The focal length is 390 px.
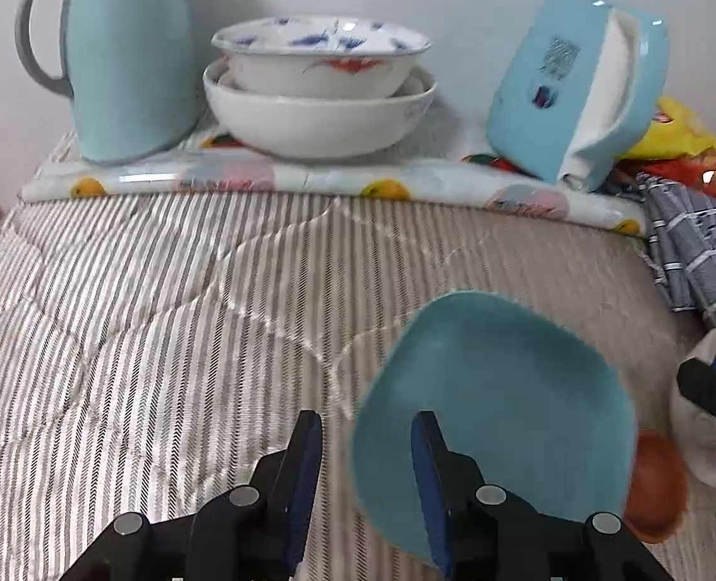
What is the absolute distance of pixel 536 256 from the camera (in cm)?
28.9

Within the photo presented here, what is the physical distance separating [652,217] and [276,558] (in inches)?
16.01

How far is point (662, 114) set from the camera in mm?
341

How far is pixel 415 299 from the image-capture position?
249mm

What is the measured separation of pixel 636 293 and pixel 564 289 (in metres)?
0.090

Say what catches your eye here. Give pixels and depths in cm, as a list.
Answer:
- teal plate (504, 408): 18.8 cm
- teal kettle (580, 86): 26.5 cm
- teal thermos jug (126, 36): 21.8 cm
- fruit-print mat (308, 181): 28.2 cm

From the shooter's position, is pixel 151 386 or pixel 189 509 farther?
pixel 151 386

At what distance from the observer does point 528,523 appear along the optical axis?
6.3cm

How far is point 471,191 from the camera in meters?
0.293

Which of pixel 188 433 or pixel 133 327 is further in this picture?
pixel 133 327

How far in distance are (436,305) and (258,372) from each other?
10.3 centimetres

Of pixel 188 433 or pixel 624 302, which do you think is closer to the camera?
pixel 188 433

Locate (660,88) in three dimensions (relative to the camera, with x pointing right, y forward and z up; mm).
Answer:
(228, 200, 163)

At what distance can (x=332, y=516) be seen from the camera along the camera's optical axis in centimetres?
16.5

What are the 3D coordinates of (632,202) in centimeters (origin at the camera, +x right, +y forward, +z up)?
(28.6, 32.6, 9.9)

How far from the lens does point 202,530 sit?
6.2 centimetres

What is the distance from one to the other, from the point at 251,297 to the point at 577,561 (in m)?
0.217

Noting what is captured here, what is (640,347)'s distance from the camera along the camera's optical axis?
251mm
